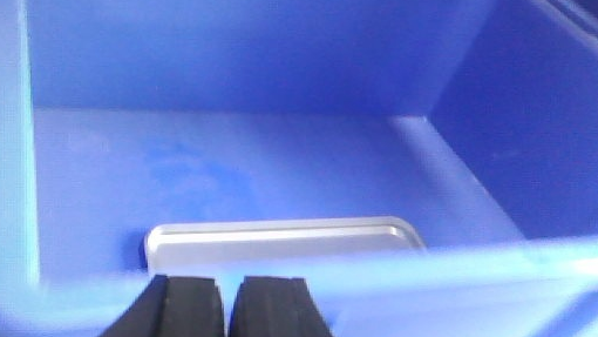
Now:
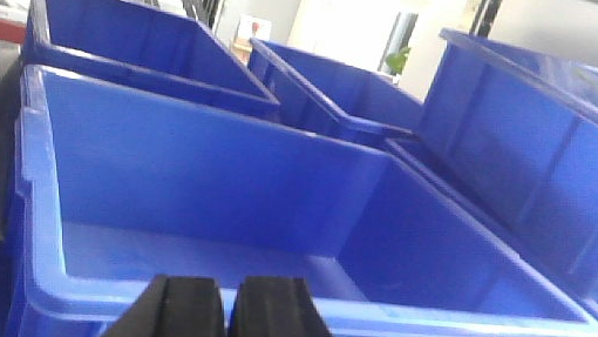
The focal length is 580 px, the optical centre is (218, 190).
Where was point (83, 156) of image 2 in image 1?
[87, 28]
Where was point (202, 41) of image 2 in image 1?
out of view
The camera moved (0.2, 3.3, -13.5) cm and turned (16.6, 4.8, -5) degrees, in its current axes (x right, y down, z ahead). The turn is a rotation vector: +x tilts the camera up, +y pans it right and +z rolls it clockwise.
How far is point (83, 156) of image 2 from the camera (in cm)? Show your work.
Match in image 1: (87, 28)
Lens distortion: small
Without the rotation = (87, 28) rotated by (-16.6, -4.8, 5) degrees = (48, 186)
Parallax in x = 48 - 83 = -35 px
Pixels from centre = 48 - 218 = -170 px
Depth = (focal length * move right - pixels from centre * move ahead) / parallax = (580 * 0.2 - (-170) * (-13.5)) / (-35) = (116 - 2295) / (-35) = -2179 / (-35) = 62.3 cm
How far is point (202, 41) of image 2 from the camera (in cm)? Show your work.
Match in image 1: out of view, so can't triangulate
Estimated depth ≈ 108.5 cm
